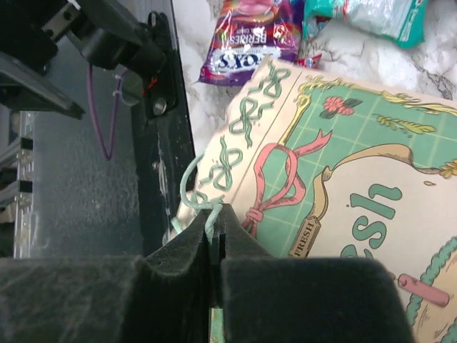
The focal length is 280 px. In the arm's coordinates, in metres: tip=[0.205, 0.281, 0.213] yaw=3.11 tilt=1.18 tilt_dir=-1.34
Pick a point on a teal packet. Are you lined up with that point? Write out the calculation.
Teal packet: at (395, 21)
Where the gripper would land if lowered straight down: (314, 223)
Gap right in the picture: about 0.106 m
Gap up in the picture: about 0.194 m
Picture right, in the arm's axes = (cos(yaw), sin(yaw)) = (cos(3.11), sin(3.11)) = (-1.000, 0.032)
Picture up, in the arm's axes = (-sin(yaw), cos(yaw)) = (-0.032, -1.000)
Move = gap right * picture right + gap up * picture up = 0.106 * (-1.000, 0.032) + 0.194 * (-0.032, -1.000) = (-0.112, -0.191) m
Target = tip + move = (0.205, 0.281) + (-0.112, -0.191) = (0.093, 0.090) m
Length of the move = sqrt((-0.112)^2 + (-0.191)^2) = 0.221 m
Lined up (within 0.02 m)? 0.221 >= 0.02, so no
